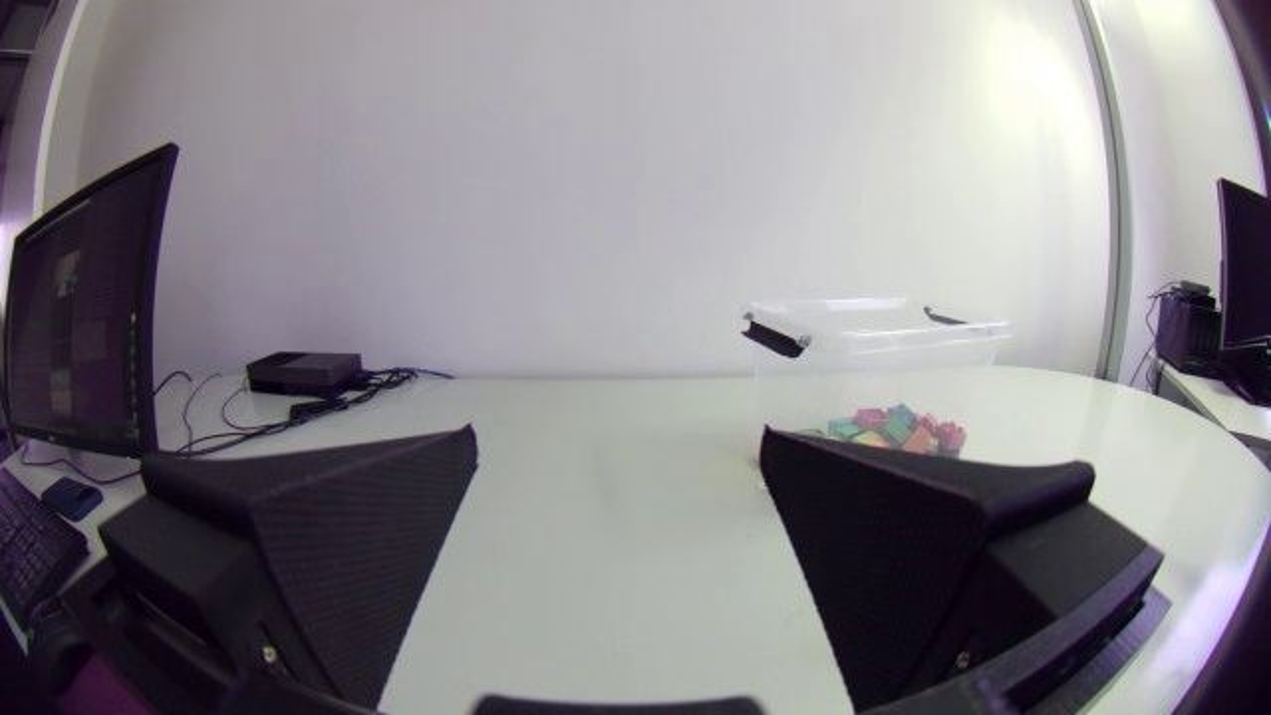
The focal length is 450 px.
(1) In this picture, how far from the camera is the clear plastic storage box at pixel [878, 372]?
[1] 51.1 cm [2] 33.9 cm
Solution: 2
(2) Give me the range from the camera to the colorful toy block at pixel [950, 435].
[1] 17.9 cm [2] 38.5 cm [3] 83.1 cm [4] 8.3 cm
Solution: 2
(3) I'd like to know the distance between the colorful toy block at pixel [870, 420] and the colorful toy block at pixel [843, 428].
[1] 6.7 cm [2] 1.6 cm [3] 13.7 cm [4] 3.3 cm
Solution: 4
